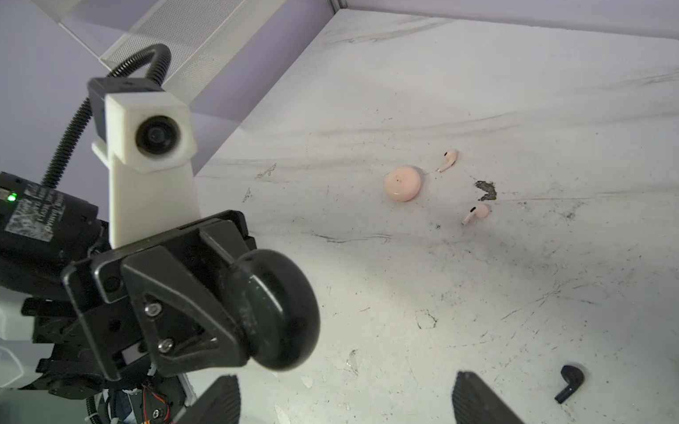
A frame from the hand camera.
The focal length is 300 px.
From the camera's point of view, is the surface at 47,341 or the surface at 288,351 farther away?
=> surface at 47,341
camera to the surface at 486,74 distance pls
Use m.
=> 0.457
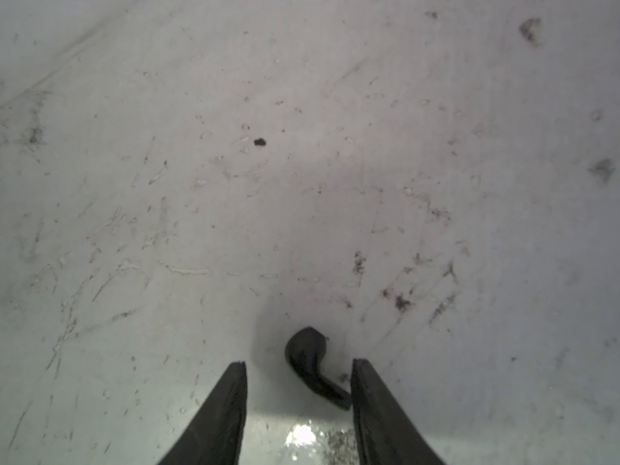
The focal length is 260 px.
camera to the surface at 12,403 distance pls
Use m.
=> 0.111
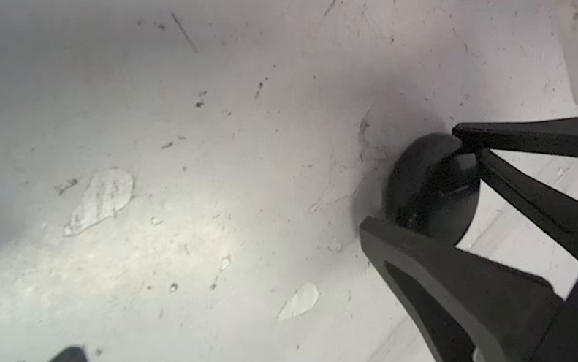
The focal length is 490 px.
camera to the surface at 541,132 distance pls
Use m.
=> 0.181
